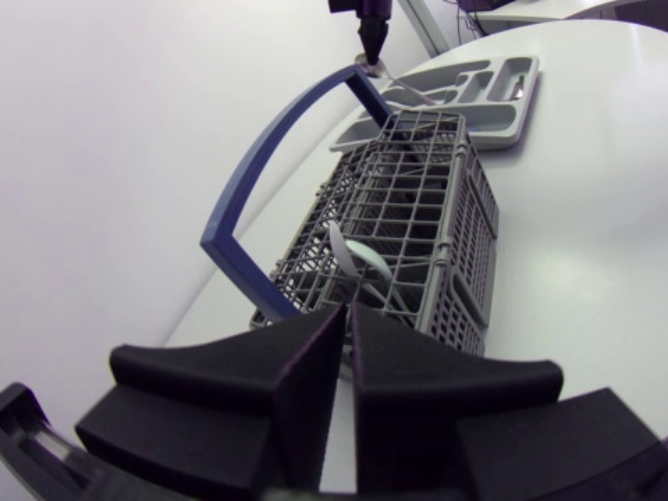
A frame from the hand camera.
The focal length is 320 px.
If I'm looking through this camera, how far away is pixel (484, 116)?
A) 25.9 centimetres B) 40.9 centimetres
B) 40.9 centimetres
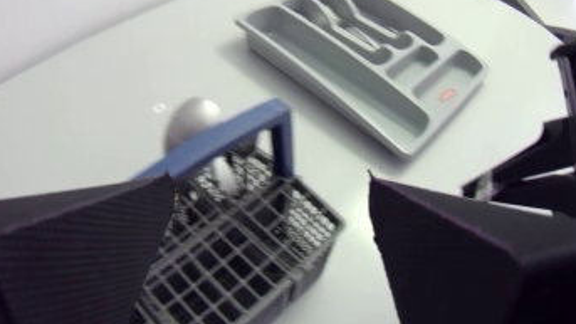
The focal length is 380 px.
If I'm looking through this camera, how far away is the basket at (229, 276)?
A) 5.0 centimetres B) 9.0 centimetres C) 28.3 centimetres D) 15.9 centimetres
C) 28.3 centimetres
